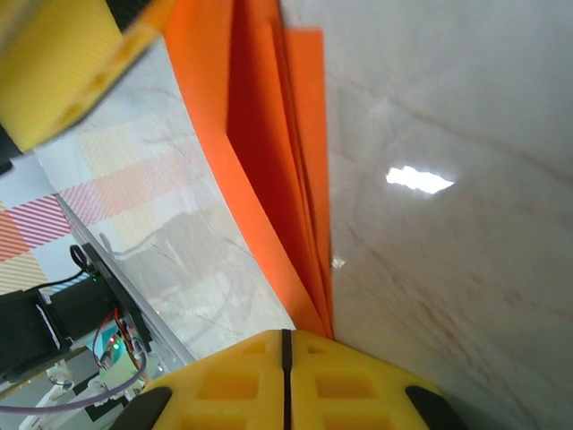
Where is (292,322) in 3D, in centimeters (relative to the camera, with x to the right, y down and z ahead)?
(0.3, 3.0, 9.8)

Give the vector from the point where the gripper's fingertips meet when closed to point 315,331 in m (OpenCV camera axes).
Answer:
(0.006, -0.008, -0.009)

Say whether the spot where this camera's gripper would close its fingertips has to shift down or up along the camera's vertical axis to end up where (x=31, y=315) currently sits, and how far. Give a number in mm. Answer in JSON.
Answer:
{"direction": "down", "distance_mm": 71}

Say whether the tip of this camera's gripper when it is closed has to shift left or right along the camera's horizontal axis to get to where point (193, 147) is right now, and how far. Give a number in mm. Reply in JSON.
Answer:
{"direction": "left", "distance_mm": 26}

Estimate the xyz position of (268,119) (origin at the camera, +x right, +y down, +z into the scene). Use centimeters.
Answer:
(-0.3, -1.8, 6.5)

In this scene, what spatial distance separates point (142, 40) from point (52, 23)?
1.9cm

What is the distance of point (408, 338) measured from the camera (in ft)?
0.207

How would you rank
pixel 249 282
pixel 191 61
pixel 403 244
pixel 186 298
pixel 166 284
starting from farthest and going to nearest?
pixel 166 284 > pixel 186 298 > pixel 249 282 > pixel 191 61 > pixel 403 244

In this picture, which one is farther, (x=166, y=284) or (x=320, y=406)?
(x=166, y=284)

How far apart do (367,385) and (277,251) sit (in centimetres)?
3.3

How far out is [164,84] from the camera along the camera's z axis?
0.317 ft

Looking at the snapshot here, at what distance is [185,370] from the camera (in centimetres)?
6.9

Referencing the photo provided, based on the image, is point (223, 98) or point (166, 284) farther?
point (166, 284)

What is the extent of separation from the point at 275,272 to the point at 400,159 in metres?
0.047

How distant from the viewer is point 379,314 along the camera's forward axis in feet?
0.220

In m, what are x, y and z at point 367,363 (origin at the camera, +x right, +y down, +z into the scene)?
(0.017, 0.030, 0.071)

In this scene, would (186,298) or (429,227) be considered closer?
(429,227)

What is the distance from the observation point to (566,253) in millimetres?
38

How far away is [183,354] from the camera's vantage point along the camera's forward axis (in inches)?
10.61

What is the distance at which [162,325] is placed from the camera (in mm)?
285

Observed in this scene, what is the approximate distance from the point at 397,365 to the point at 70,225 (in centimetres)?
67.2

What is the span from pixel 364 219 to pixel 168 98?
0.068m

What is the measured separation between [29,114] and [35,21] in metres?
0.020

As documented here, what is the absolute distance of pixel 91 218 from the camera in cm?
35.2

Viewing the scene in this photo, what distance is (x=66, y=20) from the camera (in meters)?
0.062

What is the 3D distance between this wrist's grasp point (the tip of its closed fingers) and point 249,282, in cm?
2.5

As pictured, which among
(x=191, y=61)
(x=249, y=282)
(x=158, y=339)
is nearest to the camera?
(x=191, y=61)
